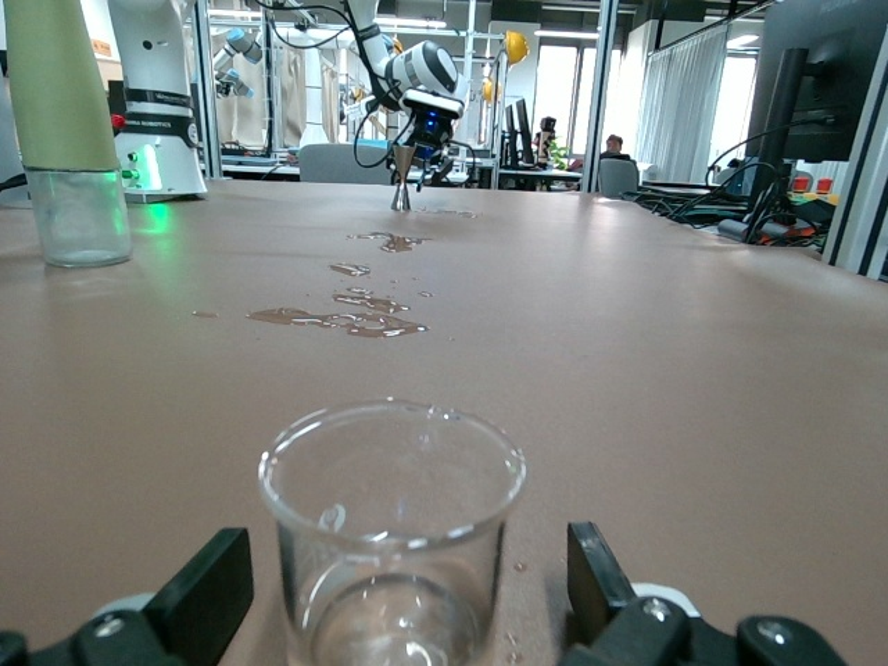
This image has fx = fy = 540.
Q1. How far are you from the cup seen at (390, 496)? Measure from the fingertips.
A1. Roughly 3.0 centimetres

